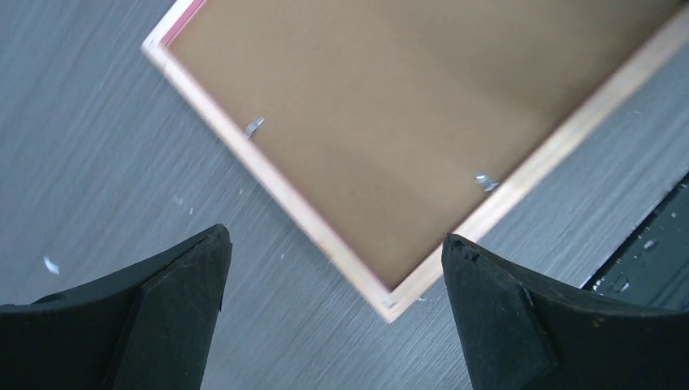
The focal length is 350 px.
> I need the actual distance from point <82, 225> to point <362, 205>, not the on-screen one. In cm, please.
They're about 30 cm apart.
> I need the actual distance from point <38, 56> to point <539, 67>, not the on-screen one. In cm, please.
They're about 49 cm apart.
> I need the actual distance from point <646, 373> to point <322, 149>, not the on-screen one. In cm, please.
They're about 27 cm apart.
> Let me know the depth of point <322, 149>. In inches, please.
Close to 12 in.
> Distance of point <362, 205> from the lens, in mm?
Close to 294 mm.
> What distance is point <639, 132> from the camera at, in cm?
28 cm from the camera.
